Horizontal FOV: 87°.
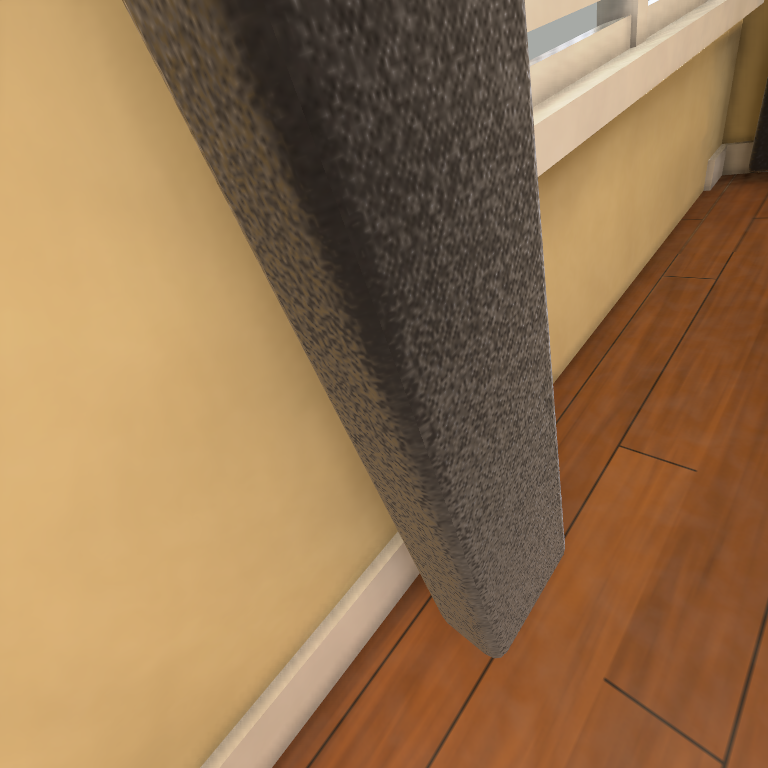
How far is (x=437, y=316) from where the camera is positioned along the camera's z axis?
23.7 centimetres

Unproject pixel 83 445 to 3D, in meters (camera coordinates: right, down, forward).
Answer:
(-0.232, 0.048, 0.311)

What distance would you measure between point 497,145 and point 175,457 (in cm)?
35.1

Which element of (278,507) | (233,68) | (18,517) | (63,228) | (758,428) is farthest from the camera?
(758,428)

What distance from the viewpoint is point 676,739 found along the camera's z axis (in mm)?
445

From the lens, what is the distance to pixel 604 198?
860 mm

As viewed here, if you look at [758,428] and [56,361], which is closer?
[56,361]

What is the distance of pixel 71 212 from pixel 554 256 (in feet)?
2.441

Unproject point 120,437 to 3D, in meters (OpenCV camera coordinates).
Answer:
(-0.215, 0.044, 0.327)

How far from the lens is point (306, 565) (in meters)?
0.514

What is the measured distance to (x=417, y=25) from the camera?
0.578ft

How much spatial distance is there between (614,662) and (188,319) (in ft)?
2.096

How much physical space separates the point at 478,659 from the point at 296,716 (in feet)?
0.852

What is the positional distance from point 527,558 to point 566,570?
0.680 ft

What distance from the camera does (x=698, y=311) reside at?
37.72 inches

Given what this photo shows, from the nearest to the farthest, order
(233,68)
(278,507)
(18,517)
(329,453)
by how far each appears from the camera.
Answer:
(233,68) → (18,517) → (278,507) → (329,453)

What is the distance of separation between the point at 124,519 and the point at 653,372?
0.958 metres

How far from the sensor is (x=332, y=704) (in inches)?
22.48

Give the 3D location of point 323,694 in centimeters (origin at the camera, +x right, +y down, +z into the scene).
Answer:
(-8.7, 44.5, 57.6)

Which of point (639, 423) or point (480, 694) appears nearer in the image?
point (480, 694)

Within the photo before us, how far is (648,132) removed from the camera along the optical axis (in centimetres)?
93.7

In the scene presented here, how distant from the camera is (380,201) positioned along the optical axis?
7.34 inches

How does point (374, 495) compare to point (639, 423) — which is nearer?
point (374, 495)
